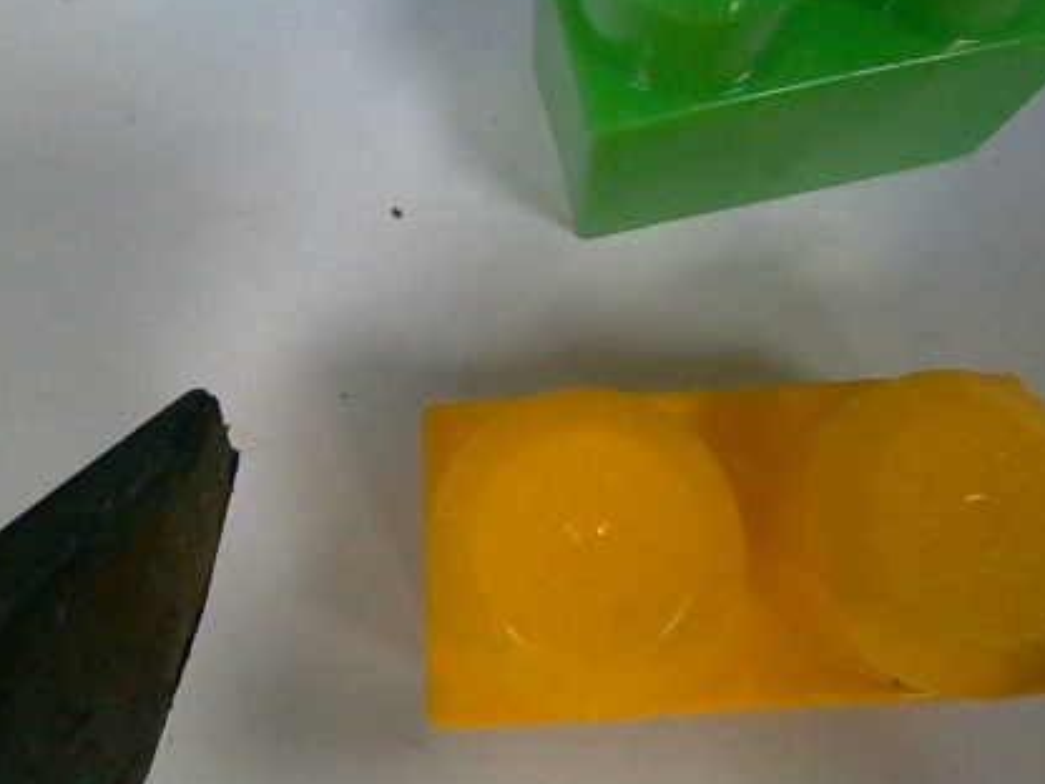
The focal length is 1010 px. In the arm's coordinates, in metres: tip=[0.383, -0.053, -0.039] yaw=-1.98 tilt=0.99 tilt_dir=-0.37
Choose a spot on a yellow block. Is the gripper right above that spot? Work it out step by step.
Yellow block: at (764, 556)
Spot straight below the gripper: (637, 427)
Gap right in the picture ~ 0.011 m
Gap up in the picture ~ -0.014 m
Picture right, in the arm's axes = (cos(yaw), sin(yaw)) = (cos(-1.98), sin(-1.98)) = (-0.398, -0.917)
Picture up, in the arm's axes = (-sin(yaw), cos(yaw)) = (0.917, -0.398)
Move = gap right * picture right + gap up * picture up = 0.011 * (-0.398, -0.917) + (-0.014) * (0.917, -0.398) = (-0.017, -0.005) m
Goal = tip + move = (0.383, -0.053) + (-0.017, -0.005) = (0.366, -0.058) m
Distance to move = sqrt((-0.017)**2 + (-0.005)**2) = 0.018 m
Lined up (within 0.02 m)? 0.018 < 0.02, so yes
